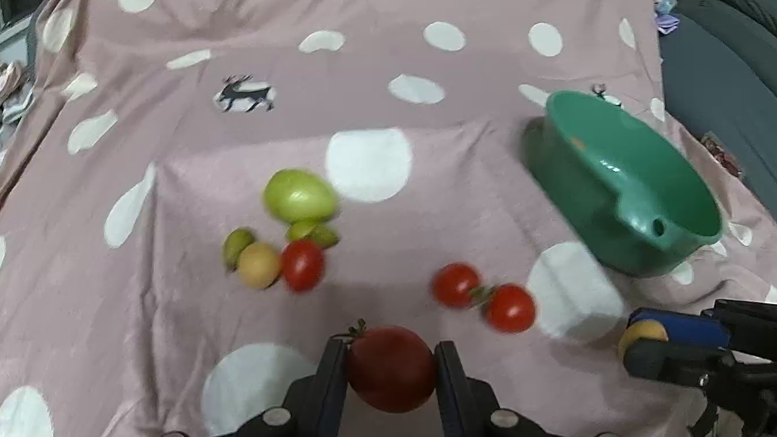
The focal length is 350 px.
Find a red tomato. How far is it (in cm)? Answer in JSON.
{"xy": [302, 258], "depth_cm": 19.3}
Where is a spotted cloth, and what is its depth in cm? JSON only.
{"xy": [386, 61], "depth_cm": 42.0}
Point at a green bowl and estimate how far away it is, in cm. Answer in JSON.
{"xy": [625, 220], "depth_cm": 19.4}
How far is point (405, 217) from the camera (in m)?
0.255
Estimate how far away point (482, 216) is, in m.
0.255
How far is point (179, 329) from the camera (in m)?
0.161
